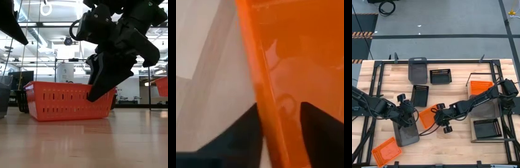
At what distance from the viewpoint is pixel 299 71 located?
147mm

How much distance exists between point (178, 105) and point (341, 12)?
14.0cm

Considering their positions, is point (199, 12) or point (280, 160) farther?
point (199, 12)

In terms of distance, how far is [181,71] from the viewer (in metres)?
0.144

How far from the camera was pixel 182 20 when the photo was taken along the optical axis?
0.149m

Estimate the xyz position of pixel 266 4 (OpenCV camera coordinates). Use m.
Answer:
(0.005, -0.060, 0.150)

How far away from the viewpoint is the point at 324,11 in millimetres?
153

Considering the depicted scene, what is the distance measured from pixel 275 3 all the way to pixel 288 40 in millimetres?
31

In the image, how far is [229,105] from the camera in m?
0.142

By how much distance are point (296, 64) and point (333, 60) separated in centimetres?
2.9

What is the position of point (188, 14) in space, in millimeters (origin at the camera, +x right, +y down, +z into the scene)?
(-54, -53, 150)

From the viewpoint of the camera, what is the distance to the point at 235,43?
0.488 feet

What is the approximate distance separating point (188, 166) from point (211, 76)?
112 millimetres

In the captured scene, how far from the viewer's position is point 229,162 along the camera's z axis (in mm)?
41

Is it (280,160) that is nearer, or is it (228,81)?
(280,160)

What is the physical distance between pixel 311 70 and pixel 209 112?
7.8 cm

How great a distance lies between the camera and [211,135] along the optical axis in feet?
0.456

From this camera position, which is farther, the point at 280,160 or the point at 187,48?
the point at 187,48

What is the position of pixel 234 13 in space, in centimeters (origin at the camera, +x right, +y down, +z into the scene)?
(-2.0, -5.4, 15.2)

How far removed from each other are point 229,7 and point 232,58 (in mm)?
41

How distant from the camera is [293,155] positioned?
0.139 metres
